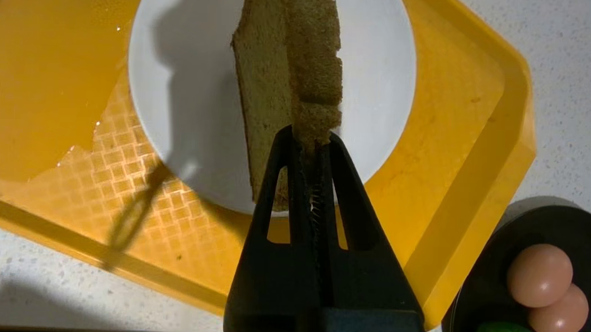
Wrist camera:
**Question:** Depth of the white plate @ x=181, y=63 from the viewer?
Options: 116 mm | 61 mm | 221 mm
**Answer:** 221 mm

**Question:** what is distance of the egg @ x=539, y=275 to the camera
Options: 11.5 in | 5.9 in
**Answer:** 11.5 in

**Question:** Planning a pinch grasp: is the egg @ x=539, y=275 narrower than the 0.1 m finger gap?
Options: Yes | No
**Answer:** Yes

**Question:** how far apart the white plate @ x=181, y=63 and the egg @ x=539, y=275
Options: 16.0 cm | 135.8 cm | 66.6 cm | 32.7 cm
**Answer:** 32.7 cm

